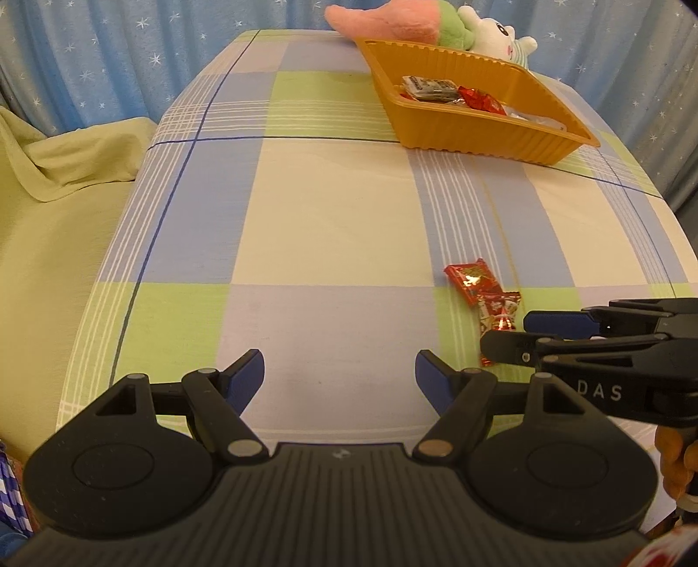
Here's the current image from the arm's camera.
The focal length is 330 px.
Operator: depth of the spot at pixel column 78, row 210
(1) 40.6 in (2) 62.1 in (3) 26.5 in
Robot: 3
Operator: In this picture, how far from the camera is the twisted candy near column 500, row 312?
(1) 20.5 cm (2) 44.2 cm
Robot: 1
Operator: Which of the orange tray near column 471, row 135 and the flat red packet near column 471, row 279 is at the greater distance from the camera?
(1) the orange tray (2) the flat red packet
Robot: 1
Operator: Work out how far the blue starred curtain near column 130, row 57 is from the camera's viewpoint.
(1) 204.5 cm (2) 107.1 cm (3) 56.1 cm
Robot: 3
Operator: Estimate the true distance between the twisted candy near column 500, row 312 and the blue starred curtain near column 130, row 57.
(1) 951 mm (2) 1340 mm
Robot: 1
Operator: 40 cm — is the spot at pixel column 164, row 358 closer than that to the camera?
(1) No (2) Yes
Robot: 2
